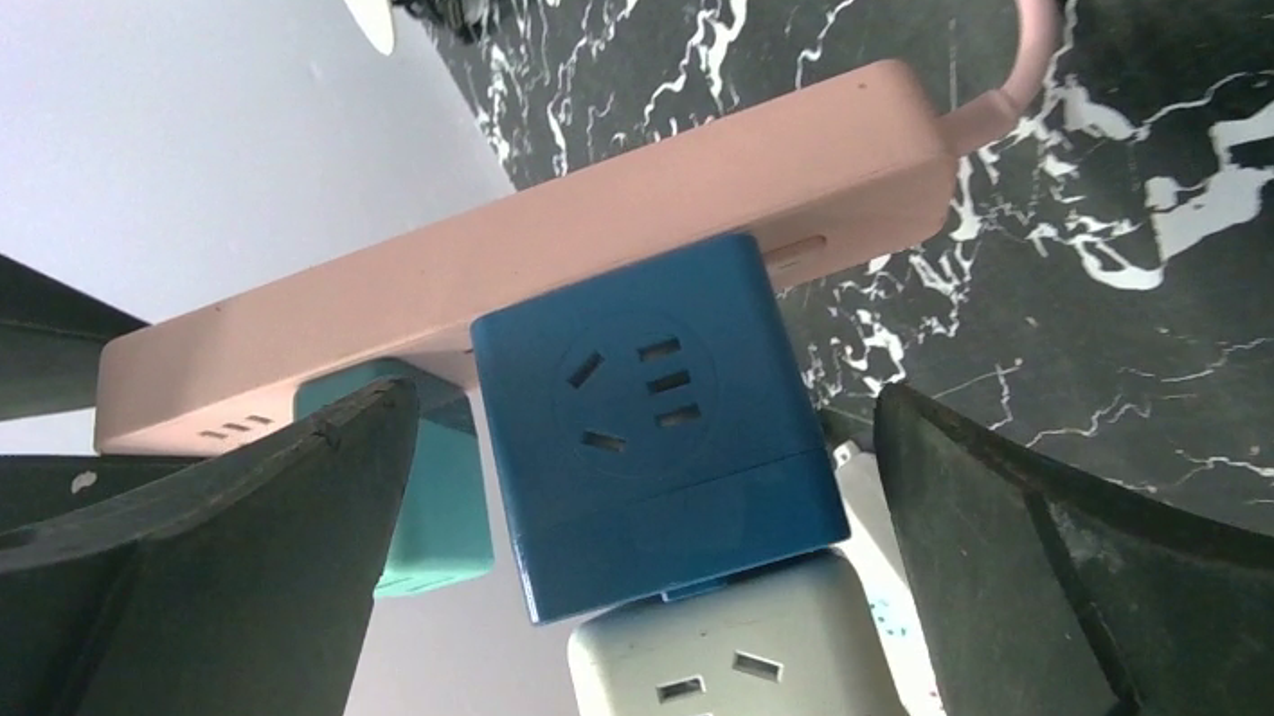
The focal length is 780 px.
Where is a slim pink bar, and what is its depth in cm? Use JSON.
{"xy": [819, 171], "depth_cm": 14.8}
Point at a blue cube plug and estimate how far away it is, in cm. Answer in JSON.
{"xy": [661, 456], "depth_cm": 13.4}
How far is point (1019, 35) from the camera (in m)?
0.183
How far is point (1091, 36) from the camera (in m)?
0.168
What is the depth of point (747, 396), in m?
0.135
